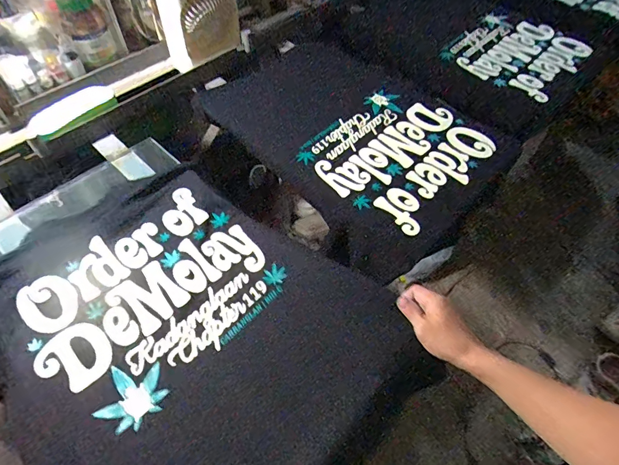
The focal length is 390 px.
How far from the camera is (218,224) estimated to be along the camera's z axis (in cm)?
70.3

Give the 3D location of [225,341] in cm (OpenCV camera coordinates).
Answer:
(-12.4, 16.2, 57.5)

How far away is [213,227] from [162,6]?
1.857 ft

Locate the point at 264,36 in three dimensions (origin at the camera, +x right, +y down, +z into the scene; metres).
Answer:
(-0.123, -0.537, 1.058)

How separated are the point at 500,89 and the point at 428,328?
2.557 ft

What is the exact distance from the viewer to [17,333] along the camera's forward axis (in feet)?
1.908

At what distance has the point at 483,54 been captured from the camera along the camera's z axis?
1001 millimetres

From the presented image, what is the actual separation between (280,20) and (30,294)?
89.6 centimetres

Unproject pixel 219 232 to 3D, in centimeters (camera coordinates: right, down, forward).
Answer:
(-16.2, 0.0, 69.3)

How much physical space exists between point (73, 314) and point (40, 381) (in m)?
0.103

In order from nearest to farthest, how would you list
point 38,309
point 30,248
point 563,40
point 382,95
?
point 38,309, point 30,248, point 382,95, point 563,40

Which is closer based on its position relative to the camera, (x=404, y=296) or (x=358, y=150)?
(x=404, y=296)

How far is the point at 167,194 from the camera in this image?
74.8 cm

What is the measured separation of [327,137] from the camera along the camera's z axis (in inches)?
33.01

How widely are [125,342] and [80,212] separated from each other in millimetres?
289

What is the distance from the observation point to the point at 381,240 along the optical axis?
0.719 m

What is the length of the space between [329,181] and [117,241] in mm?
402

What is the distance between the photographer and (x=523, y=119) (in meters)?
0.983

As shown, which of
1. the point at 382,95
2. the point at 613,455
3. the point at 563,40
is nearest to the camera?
the point at 613,455

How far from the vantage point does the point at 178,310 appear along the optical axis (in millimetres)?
602

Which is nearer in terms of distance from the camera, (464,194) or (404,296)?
(404,296)

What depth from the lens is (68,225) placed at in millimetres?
701

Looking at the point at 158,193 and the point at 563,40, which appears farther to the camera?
the point at 563,40
